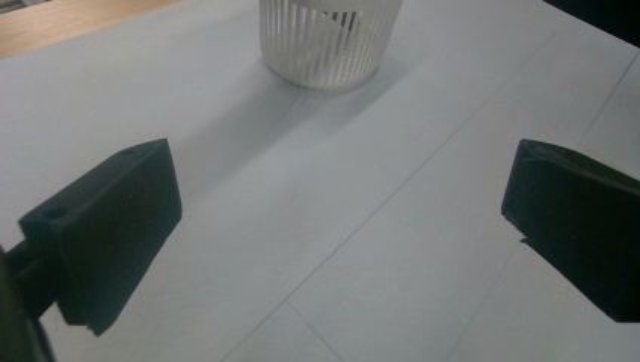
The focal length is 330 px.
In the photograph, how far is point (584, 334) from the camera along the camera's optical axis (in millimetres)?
214

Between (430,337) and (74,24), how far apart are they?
1.403 feet

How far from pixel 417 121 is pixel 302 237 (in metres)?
0.157

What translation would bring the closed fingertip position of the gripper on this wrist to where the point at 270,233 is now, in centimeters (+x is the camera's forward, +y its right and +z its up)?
(11.3, -3.8, -3.9)

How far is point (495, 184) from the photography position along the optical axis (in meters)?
0.271

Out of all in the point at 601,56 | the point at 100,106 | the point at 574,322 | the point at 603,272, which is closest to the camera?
the point at 603,272

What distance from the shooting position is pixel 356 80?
30.6 cm

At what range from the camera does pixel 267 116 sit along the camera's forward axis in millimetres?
275

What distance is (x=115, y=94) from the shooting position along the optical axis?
10.42 inches

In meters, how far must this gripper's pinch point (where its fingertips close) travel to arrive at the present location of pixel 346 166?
0.153

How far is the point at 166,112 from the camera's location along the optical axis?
0.861ft

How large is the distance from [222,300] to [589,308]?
246 mm

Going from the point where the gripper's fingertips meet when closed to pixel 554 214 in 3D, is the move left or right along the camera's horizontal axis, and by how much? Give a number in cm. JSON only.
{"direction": "right", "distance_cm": 4.7}

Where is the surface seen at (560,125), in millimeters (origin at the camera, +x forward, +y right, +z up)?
(325, 241, 55)

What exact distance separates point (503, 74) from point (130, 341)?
0.408m

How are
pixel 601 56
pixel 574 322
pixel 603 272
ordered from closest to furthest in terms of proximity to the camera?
1. pixel 603 272
2. pixel 574 322
3. pixel 601 56

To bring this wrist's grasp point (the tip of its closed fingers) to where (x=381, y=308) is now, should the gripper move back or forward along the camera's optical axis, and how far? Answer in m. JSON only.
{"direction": "forward", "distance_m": 0.096}

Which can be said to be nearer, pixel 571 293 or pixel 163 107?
pixel 571 293

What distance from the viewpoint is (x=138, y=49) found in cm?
29.7

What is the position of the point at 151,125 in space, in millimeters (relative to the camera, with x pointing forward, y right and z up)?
(253, -131, 43)

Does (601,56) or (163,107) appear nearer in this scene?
(163,107)

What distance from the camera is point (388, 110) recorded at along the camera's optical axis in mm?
300

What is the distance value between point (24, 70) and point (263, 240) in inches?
9.63

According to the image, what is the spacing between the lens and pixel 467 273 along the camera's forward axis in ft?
0.739

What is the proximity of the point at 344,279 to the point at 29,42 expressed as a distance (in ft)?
1.191

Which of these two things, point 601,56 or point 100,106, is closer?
point 100,106

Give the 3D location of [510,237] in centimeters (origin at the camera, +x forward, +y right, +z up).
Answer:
(24.6, 14.4, -4.2)
